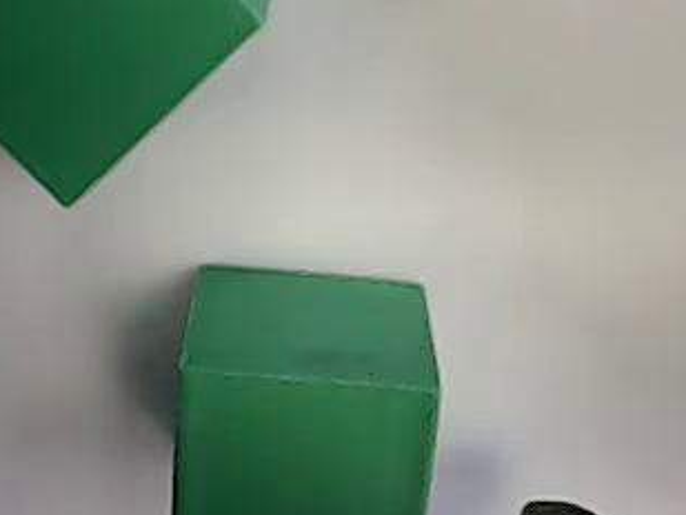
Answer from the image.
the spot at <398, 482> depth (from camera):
10 centimetres.
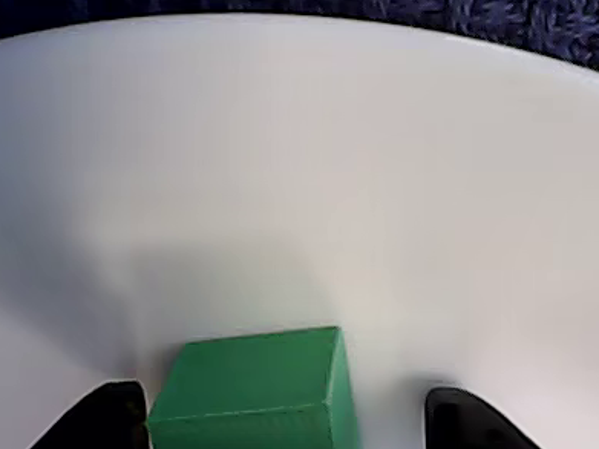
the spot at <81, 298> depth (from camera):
11 centimetres.
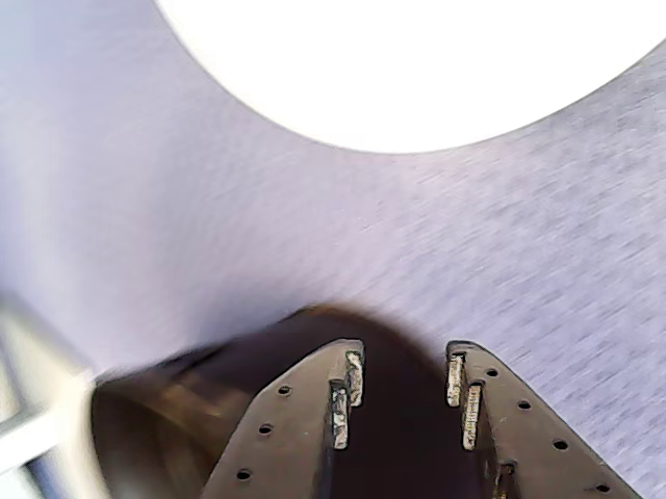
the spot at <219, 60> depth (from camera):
20 centimetres.
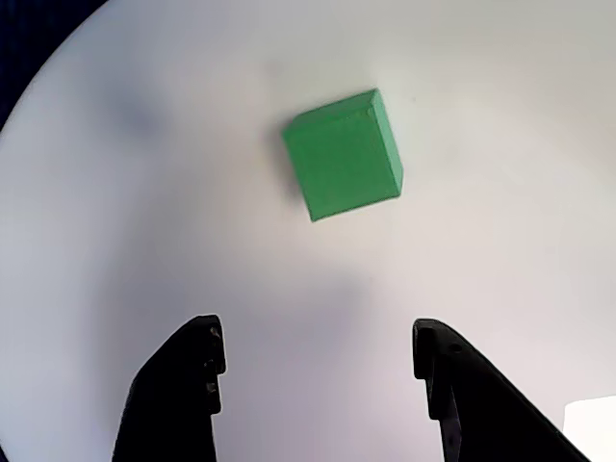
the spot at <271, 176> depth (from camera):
14 centimetres.
